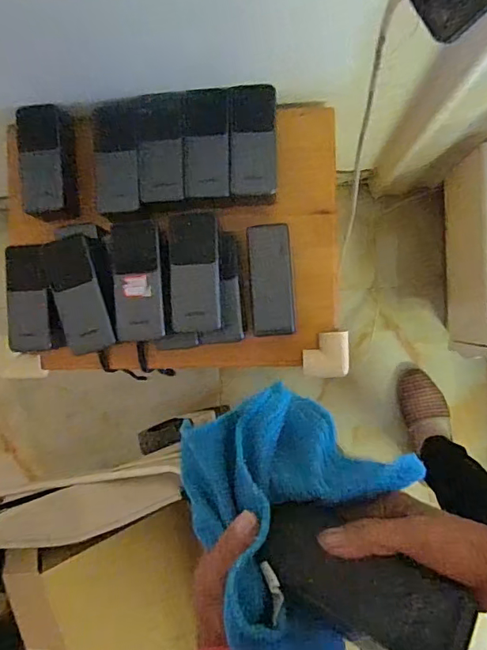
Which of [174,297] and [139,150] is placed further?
[139,150]

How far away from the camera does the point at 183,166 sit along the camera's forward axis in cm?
59.3

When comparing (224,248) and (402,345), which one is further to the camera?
(402,345)

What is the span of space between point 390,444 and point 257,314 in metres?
0.64

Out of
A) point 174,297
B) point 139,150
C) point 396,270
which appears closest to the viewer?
point 174,297

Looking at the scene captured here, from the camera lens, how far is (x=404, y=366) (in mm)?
1059

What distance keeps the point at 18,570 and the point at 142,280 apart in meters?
0.44

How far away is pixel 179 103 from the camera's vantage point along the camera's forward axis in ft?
1.90

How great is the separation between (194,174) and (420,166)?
1.423 ft

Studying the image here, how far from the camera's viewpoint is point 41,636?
2.144ft

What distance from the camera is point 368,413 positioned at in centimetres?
108.0

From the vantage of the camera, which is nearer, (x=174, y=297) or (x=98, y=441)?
(x=174, y=297)

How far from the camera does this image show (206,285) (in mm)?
544

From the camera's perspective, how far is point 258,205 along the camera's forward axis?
0.60 m

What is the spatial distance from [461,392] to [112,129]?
840 millimetres

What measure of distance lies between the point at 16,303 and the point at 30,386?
1.882ft

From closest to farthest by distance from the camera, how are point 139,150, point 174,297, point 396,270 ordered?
point 174,297, point 139,150, point 396,270

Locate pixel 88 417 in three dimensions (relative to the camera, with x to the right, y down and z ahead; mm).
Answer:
(-349, 210, 1114)

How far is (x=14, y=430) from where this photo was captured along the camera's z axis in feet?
3.73

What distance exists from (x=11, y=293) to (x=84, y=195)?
0.15 metres

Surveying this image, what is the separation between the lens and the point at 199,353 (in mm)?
634

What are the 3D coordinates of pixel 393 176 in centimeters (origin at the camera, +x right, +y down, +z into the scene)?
(26.6, -26.3, 87.4)

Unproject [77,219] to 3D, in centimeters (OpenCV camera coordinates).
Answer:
(-20.8, -13.2, 61.7)
